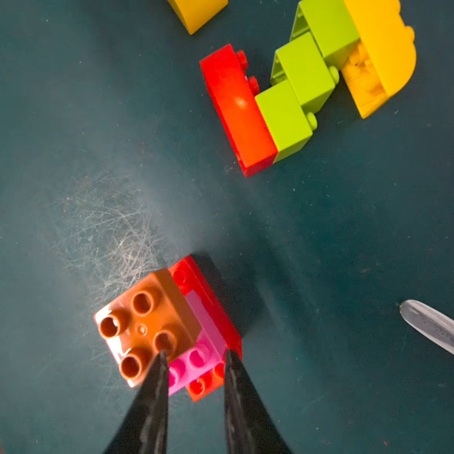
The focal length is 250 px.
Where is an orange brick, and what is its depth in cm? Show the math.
Position in the image: (147, 322)
Edges: (124, 293), (171, 360)
Apparent size = sqrt((171 - 124)^2 + (360 - 293)^2) = 82 px
Physical size: about 2.8 cm
Depth = focal length * physical size / apparent size = 250 * 2.8 / 82 = 8.5 cm
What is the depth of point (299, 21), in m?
0.136
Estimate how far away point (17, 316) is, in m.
0.202
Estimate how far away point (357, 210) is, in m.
0.159
